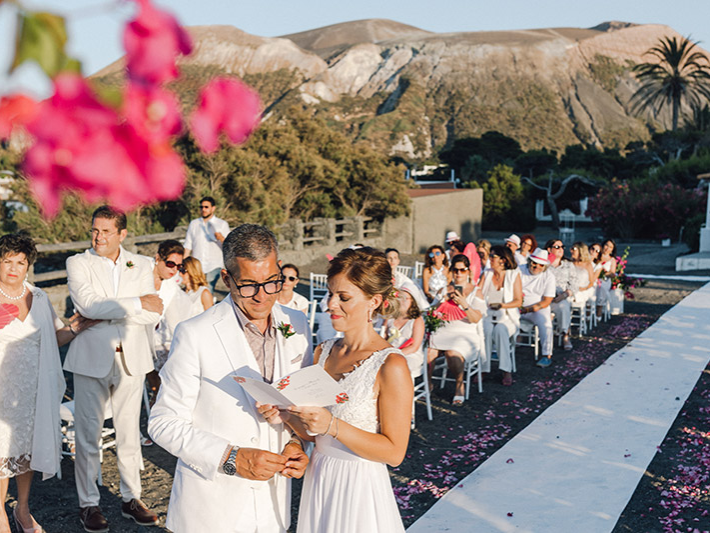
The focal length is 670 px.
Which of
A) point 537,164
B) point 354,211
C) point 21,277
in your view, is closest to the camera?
point 21,277

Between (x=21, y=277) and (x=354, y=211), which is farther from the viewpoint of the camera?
(x=354, y=211)

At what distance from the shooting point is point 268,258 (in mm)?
2690

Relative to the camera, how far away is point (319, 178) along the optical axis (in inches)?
956

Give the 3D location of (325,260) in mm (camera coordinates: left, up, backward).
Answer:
(992, 199, -22124)

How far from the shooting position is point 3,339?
4252 millimetres

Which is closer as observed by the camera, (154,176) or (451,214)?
(154,176)

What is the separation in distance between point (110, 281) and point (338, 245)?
18.3 meters

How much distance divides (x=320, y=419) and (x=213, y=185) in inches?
723

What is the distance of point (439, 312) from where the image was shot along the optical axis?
7.90 m

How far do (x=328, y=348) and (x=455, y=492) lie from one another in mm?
2680

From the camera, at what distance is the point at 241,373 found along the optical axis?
2.68m

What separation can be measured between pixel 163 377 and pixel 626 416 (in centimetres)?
568

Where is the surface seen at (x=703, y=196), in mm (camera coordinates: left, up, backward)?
(-16442, 3297, -31197)

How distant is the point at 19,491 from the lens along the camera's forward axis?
431cm

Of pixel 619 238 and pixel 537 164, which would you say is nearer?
pixel 619 238

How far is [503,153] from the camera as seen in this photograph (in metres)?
65.1

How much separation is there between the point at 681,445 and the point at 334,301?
463cm

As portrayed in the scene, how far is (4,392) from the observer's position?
4263 mm

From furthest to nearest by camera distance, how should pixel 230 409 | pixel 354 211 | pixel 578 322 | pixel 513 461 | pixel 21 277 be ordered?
pixel 354 211 > pixel 578 322 > pixel 513 461 > pixel 21 277 > pixel 230 409

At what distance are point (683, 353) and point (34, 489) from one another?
28.2ft

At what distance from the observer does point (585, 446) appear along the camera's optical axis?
242 inches

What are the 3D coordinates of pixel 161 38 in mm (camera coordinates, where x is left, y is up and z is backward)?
(181, 213, -624)
